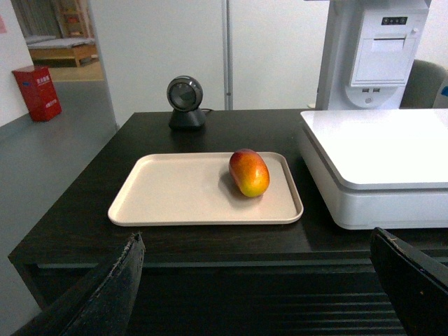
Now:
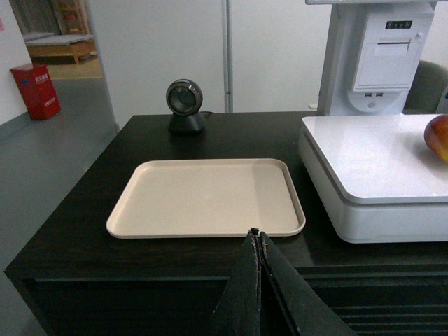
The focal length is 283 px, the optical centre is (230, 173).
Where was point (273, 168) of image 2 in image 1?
[272, 161]
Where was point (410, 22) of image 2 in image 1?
[405, 18]
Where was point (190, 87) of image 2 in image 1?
[190, 83]
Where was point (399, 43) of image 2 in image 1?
[395, 38]
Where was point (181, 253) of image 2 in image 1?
[181, 239]
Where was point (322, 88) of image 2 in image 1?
[320, 84]
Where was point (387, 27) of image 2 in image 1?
[383, 23]
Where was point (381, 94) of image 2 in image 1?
[378, 90]
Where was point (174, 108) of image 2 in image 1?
[175, 104]
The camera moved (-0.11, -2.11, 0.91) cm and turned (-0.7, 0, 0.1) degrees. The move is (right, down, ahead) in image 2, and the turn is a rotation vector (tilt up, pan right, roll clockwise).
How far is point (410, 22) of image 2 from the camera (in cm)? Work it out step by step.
Match in image 1: (405, 18)
Lens distortion: small
With the camera's turn undone = (405, 18) rotated by (0.7, 0, -0.1) degrees = (406, 13)
Shift in y = 13 − 22 = -9 px, too small to triangulate
Estimated depth ≈ 53.0 cm
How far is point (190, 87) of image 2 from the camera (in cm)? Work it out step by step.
Match in image 1: (190, 83)
Lens distortion: small
With the camera's turn undone = (190, 83) rotated by (0.7, 0, -0.1) degrees = (190, 79)
Shift in y = 79 − 87 = -8 px, too small to triangulate
Estimated depth ≈ 69.9 cm
